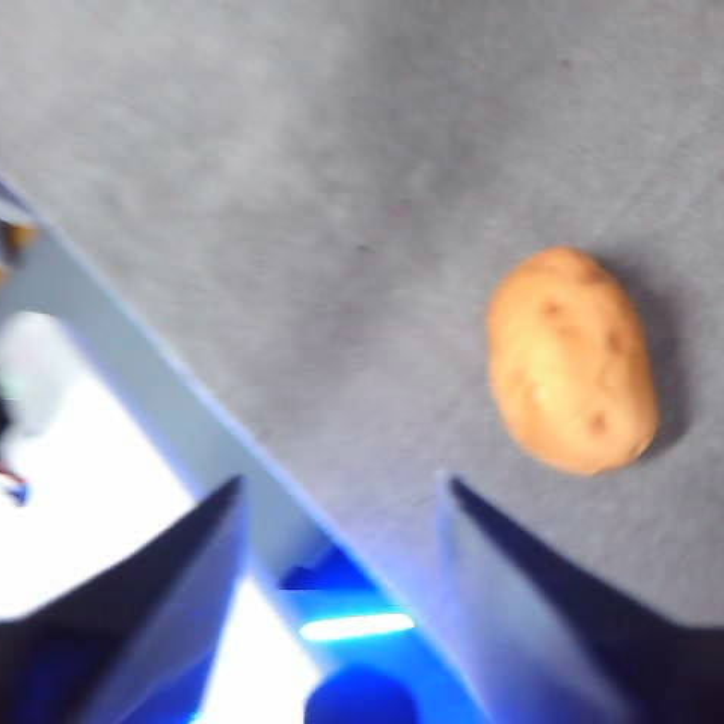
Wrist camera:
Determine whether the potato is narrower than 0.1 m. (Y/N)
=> Y
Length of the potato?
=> Roughly 0.094 m
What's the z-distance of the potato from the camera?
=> Roughly 0.263 m
